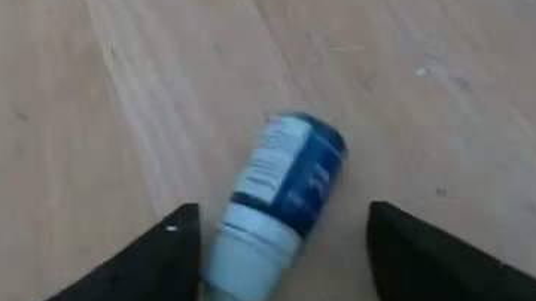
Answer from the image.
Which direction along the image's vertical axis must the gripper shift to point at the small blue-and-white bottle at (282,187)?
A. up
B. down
A. up
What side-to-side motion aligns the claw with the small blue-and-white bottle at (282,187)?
2 millimeters left
